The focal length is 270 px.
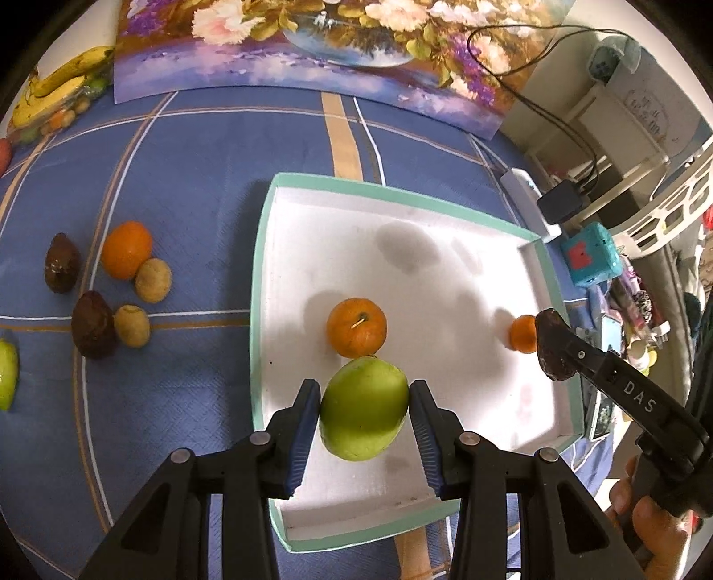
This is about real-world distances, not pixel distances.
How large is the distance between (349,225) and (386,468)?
0.176 m

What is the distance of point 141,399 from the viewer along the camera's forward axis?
11.9 cm

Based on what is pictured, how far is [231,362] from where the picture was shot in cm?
14.7

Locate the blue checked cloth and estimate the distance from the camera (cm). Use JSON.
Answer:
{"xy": [187, 169], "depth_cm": 17.0}

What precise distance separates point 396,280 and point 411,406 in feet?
0.376

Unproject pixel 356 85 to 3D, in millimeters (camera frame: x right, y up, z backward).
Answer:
(-6, 298, -267)

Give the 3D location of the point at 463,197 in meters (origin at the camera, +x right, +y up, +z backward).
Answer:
(0.116, 0.130, -0.274)

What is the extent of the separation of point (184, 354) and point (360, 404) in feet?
0.366

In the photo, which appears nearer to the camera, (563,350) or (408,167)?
(563,350)

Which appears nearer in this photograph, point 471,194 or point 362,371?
point 362,371

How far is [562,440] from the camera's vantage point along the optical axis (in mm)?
207

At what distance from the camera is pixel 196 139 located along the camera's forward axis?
7.12 inches

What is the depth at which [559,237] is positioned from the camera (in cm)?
35.5

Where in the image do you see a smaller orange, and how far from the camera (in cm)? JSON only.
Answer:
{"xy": [522, 333], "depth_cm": 20.9}

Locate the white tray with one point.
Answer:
(263, 285)

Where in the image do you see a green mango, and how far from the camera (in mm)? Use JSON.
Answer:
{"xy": [363, 410], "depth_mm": 102}

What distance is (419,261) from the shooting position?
0.714ft

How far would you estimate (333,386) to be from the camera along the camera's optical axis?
0.110 meters

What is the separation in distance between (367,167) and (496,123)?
311 millimetres

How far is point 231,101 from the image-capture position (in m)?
0.211

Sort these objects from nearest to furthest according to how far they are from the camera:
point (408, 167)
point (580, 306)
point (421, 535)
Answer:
point (421, 535), point (408, 167), point (580, 306)
